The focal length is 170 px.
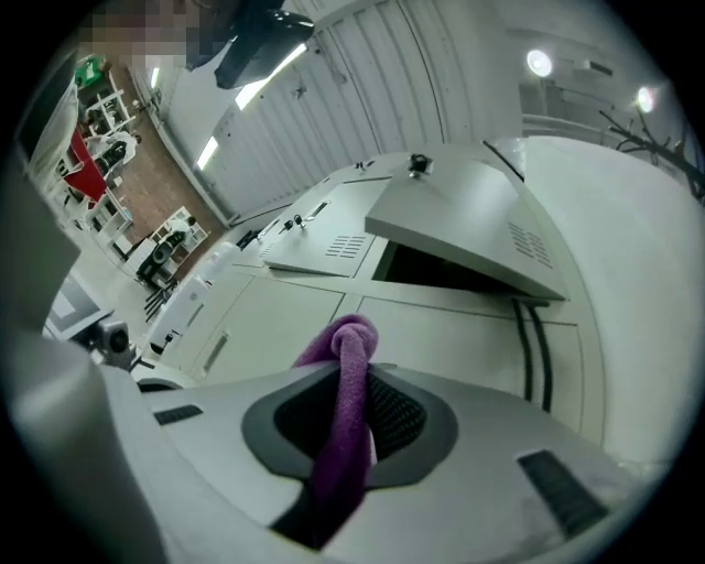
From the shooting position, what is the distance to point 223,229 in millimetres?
3708

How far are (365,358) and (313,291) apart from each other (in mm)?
191

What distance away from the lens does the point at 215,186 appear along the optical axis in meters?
3.030

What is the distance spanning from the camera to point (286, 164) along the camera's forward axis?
2.159m

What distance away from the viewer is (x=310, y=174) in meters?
2.201

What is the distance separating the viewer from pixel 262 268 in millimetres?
410

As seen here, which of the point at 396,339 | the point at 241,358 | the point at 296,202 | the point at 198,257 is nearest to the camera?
the point at 396,339

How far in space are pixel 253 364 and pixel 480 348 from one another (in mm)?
292

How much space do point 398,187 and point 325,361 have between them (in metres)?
0.211

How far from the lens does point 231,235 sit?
3.584 metres

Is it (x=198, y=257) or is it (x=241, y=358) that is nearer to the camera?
(x=241, y=358)

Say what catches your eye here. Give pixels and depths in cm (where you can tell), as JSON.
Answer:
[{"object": "purple terry cloth", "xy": [347, 420]}, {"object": "hinged-open locker door", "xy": [463, 226], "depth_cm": 15.8}]

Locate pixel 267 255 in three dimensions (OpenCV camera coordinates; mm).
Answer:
(-217, -63, 390)

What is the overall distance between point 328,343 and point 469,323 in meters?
0.142

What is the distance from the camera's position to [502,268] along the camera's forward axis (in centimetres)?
13.0

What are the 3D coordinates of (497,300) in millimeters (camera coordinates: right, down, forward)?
(158, 22, 148)

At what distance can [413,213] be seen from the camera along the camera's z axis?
16.5cm

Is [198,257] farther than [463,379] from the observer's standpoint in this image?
Yes
